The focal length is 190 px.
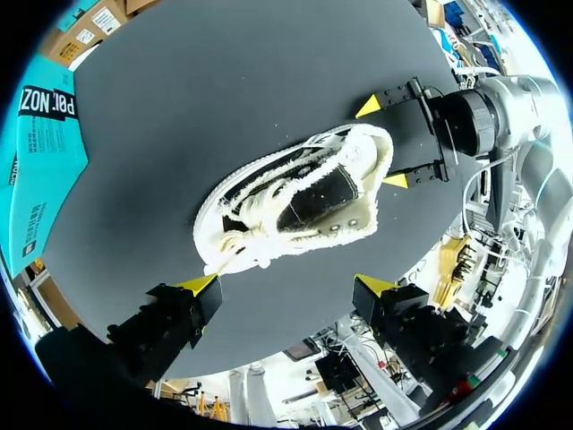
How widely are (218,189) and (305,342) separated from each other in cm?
106.1

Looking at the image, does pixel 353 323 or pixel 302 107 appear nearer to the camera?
pixel 302 107

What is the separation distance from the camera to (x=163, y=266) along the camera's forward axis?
0.705 feet

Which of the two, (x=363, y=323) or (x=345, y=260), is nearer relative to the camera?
(x=345, y=260)

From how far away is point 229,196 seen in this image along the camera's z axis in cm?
17.2

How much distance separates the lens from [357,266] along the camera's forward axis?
0.294 meters

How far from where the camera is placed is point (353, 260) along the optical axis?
0.288 meters

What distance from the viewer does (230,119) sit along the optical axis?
0.642 ft

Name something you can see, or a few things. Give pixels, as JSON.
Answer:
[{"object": "loose white laces", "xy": [246, 252]}]

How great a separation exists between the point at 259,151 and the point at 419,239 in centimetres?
35.5

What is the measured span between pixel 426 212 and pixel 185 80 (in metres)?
0.466

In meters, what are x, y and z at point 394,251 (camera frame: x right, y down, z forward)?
(0.199, 0.077, 0.311)

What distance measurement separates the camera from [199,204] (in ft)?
0.690

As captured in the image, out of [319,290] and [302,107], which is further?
[319,290]

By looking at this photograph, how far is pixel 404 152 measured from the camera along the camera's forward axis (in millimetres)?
265

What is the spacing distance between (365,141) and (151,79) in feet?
0.952

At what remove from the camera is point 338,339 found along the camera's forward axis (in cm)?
93.3

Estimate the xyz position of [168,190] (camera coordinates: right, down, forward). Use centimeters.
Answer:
(-14.5, -2.4, 19.6)
